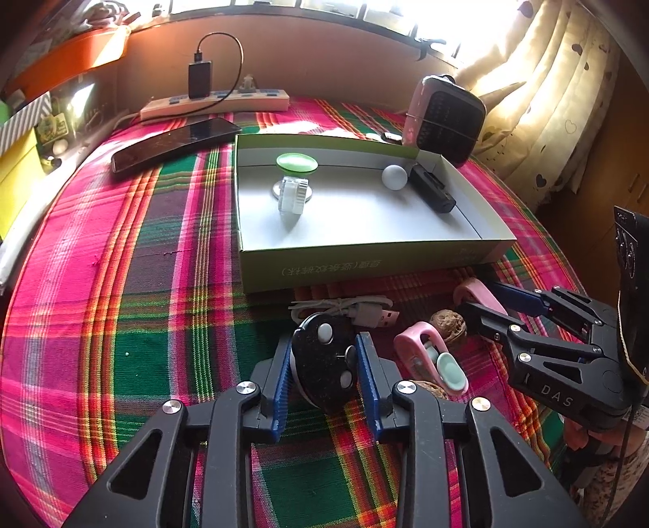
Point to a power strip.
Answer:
[254,103]

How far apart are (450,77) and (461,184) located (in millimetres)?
213

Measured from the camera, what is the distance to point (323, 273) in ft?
0.463

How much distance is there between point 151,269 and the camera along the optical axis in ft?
0.440

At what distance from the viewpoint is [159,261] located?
0.139 metres

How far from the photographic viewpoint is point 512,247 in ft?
0.801

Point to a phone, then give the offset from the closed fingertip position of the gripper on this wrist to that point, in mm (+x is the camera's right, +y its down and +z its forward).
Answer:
(175, 142), offset (-167, -184, 84)

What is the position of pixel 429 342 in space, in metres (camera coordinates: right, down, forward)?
(0.057, 0.036, 0.125)

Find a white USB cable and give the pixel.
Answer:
(348,310)

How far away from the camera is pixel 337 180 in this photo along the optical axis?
8.94 inches

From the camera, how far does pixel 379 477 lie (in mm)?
92

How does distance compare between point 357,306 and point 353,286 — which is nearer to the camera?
point 357,306

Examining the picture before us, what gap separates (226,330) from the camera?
0.409 feet

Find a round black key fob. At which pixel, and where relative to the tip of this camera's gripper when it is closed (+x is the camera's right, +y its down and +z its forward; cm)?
(320, 365), offset (-0.2, 0.2, -3.2)

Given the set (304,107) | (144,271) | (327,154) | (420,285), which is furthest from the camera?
(304,107)

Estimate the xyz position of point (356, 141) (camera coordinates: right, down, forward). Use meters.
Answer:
(0.032, -0.135, 0.226)

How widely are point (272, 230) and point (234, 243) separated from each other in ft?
0.094

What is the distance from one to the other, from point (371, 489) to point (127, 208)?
0.855ft

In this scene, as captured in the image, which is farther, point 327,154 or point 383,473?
point 327,154

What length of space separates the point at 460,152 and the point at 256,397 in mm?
391

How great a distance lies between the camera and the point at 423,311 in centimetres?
15.8
